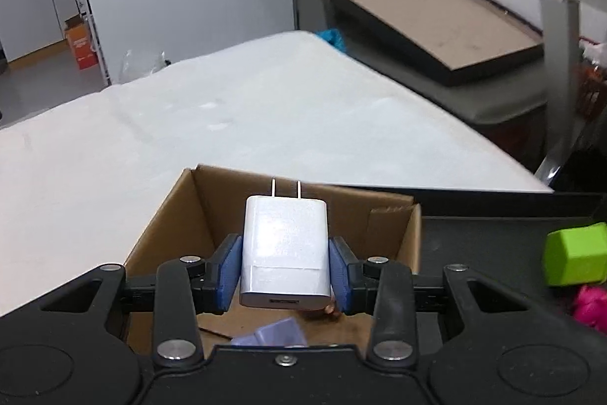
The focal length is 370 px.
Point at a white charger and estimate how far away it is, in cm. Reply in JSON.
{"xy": [284, 238], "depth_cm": 13.2}
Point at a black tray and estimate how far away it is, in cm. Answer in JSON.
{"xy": [414, 54], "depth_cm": 57.1}
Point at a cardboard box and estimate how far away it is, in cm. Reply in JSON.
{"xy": [78, 36], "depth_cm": 176.5}
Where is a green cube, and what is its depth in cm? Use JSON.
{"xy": [579, 256], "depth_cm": 21.1}
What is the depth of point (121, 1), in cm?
128.2
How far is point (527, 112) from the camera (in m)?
0.53
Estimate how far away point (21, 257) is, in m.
0.31
